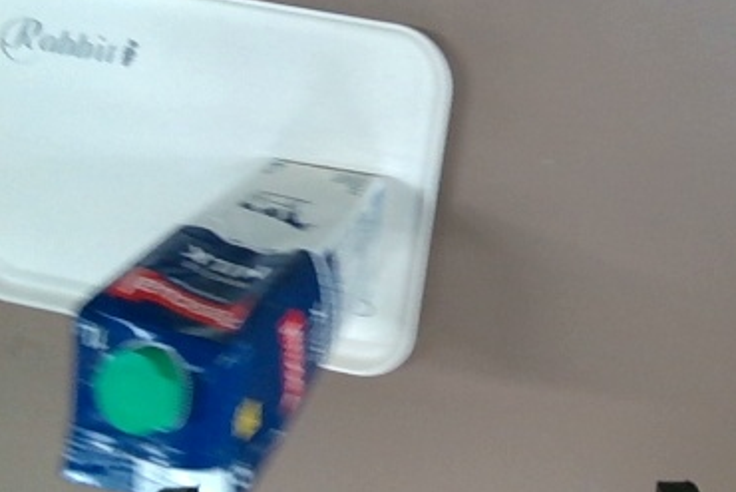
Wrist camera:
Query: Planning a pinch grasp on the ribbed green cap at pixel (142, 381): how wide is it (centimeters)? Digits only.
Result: 3.6
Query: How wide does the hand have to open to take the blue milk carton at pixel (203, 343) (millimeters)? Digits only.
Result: 94
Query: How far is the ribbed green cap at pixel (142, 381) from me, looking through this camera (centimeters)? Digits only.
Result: 27.2
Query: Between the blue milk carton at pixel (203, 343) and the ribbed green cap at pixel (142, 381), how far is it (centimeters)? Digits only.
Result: 2.4
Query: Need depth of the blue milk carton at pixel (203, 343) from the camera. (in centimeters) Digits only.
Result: 28.1
